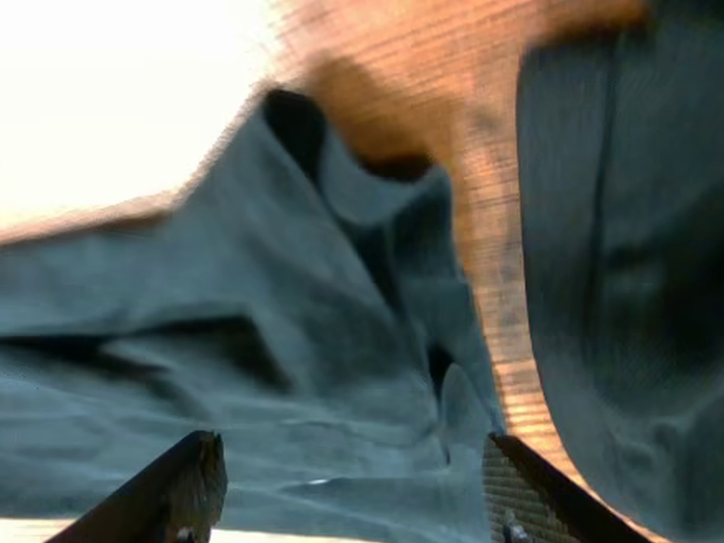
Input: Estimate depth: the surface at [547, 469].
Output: Roughly 7.8 centimeters.
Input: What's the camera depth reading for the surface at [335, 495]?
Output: Looks like 18.4 centimeters.
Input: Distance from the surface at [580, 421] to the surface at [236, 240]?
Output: approx 9.3 centimeters
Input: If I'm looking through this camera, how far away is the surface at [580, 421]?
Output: That's 12.3 centimeters.
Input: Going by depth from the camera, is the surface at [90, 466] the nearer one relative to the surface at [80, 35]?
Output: Nope
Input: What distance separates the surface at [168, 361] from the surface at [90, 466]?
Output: It comes to 9.4 centimeters.
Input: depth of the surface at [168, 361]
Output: The surface at [168, 361] sits about 16.3 centimeters away.
